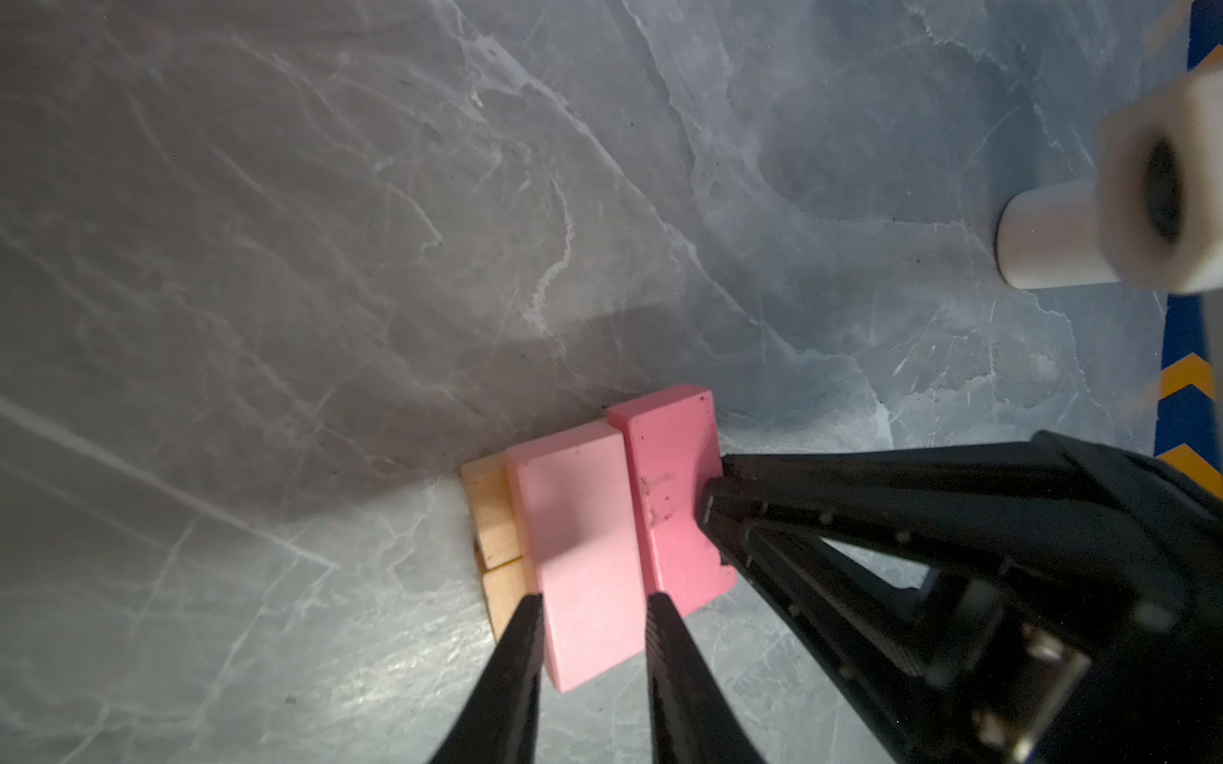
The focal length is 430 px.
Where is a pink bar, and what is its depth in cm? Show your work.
Location: (567, 470)
Endpoints: (528, 566), (637, 546)
Apparent span = √((637 − 528)² + (566 − 546)²) = 111 px
Real span ≈ 3.0 cm
Depth = focal length × real span ÷ apparent span = 430 × 3.0 ÷ 111 = 11.6 cm
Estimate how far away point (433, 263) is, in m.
0.117
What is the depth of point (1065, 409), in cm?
29.1
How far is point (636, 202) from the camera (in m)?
0.142
